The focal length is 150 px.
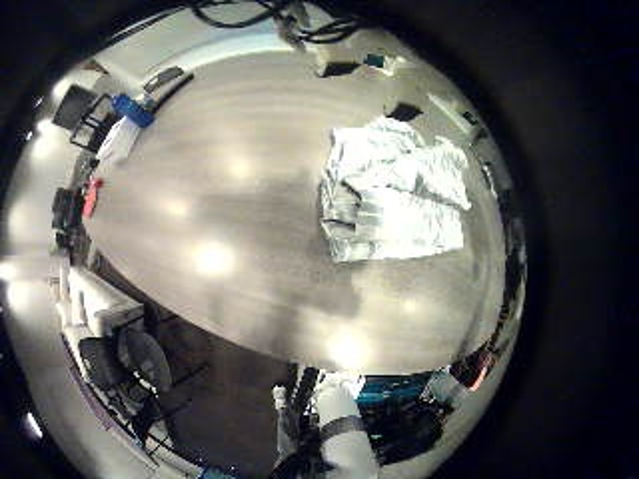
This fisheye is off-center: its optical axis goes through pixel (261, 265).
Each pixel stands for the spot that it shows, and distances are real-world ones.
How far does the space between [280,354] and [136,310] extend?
1.36m

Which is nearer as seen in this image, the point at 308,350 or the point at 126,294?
the point at 308,350

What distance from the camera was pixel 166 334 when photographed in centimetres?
122.3

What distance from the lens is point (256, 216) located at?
0.846 feet

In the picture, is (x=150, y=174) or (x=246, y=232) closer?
(x=246, y=232)

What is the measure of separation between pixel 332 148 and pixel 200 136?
1.053 ft

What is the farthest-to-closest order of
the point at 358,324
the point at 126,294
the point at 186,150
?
the point at 126,294, the point at 186,150, the point at 358,324

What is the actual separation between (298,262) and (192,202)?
0.816ft

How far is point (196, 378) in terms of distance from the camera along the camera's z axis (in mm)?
1172

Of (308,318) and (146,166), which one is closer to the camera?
(308,318)

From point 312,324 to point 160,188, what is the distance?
46.2 cm

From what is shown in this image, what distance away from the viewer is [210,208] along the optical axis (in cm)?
27.8

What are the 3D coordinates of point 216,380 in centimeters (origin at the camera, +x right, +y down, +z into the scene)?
(-39.4, 105.0, 112.5)

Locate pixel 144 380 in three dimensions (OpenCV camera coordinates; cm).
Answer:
(-89.0, 89.0, 77.3)

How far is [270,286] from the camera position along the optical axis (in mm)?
251

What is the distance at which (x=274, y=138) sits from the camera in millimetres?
252

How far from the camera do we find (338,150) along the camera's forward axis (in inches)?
8.23

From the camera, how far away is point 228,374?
109.5cm

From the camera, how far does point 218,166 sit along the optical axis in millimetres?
277

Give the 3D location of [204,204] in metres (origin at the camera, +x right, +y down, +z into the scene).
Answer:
(-0.112, -0.125, 0.282)

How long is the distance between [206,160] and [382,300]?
454 mm

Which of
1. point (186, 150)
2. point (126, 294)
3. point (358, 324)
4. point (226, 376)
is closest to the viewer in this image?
point (358, 324)

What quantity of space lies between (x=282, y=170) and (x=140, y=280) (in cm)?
41.9
